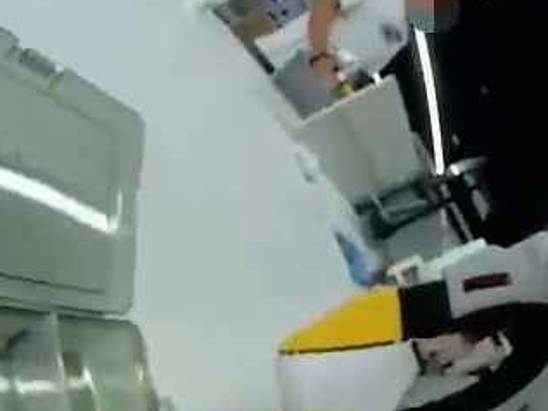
Report the depth value at the point at (23,0). (in cm) Return JSON.
Answer: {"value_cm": 24.7}
Give the depth of the point at (521,287) relative to the camera. (in cm) Return JSON.
Answer: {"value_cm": 13.2}
For the point at (391,230) and the point at (177,306), which is farther from the camera? Return JSON.
Answer: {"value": "point at (391,230)"}
What's the distance between the point at (23,0) and the point at (375,294)? (in cm) Return JSON.
Answer: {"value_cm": 38.1}
which is deeper the point at (213,258) or the point at (125,135)
Return JSON.
Answer: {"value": "point at (213,258)"}
